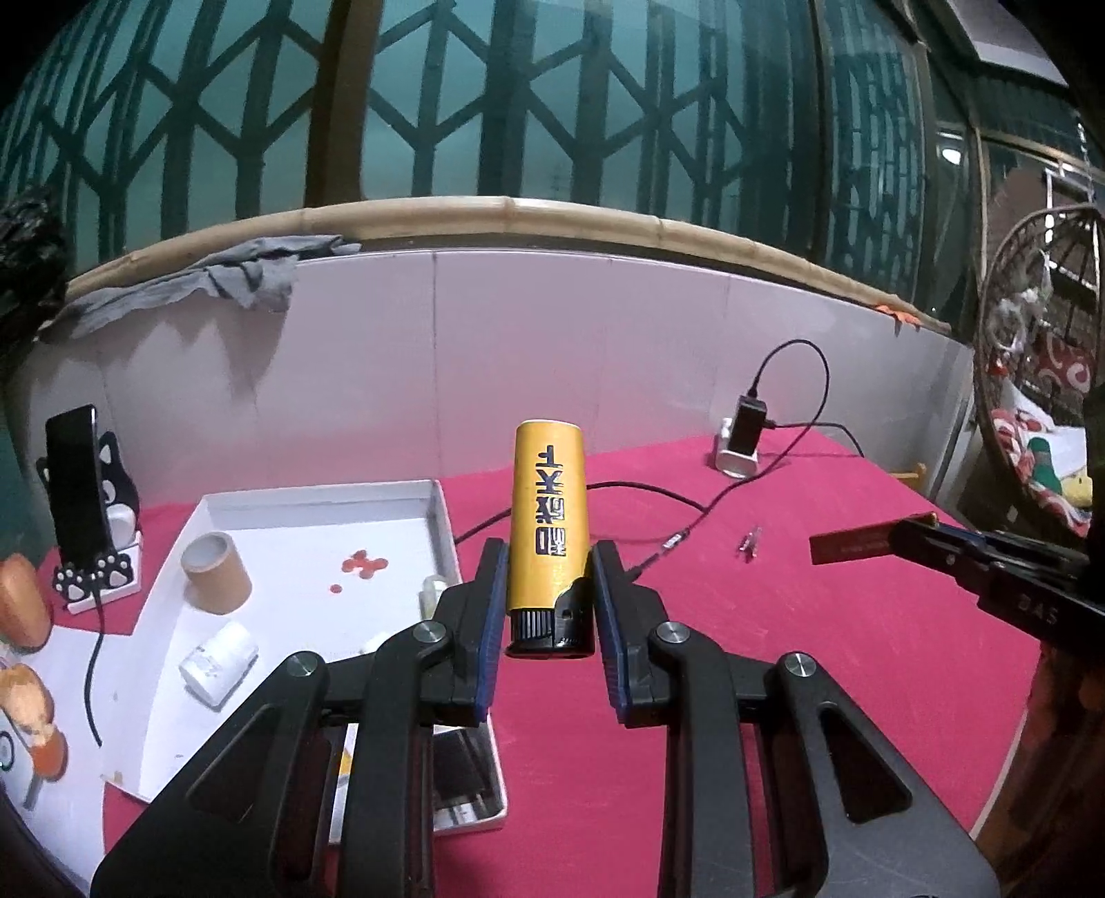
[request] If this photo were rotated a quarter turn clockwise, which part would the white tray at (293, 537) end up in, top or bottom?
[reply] Top
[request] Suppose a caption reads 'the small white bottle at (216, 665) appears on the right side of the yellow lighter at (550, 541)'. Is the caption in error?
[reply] Yes
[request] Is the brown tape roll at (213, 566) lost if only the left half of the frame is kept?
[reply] No
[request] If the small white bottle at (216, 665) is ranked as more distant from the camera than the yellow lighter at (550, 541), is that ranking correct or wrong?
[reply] Correct
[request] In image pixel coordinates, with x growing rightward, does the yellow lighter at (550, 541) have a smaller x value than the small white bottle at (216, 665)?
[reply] No
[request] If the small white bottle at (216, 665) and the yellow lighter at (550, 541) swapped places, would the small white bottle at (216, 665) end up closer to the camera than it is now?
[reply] Yes
